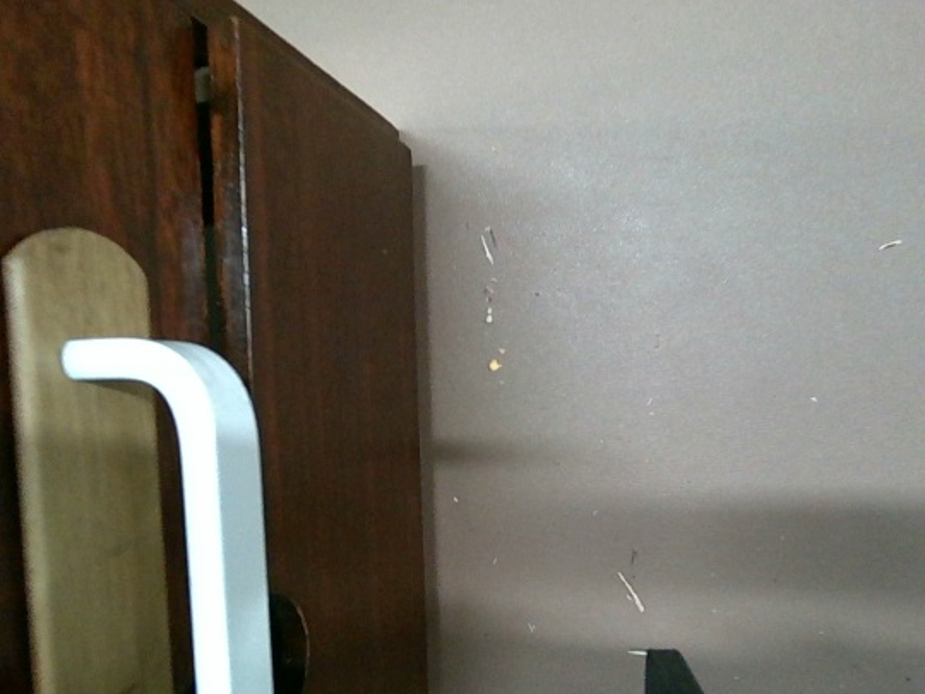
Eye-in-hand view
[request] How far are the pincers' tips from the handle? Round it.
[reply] The handle lies roughly 0.09 metres from the fingertips.
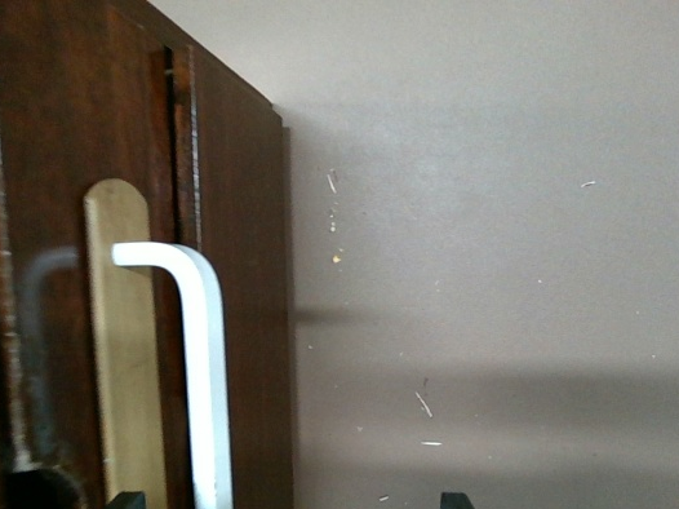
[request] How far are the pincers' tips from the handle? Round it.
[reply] The handle lies roughly 0.08 metres from the fingertips.
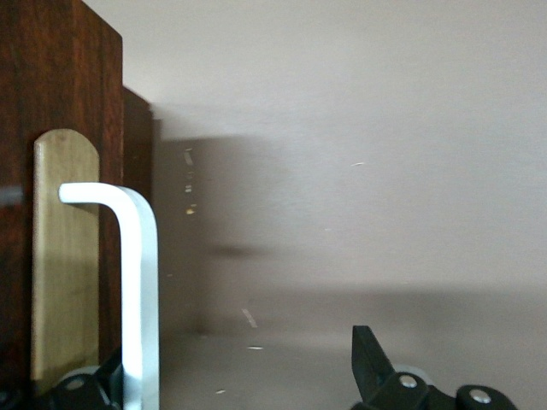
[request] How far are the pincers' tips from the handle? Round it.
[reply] The handle lies roughly 0.09 metres from the fingertips.
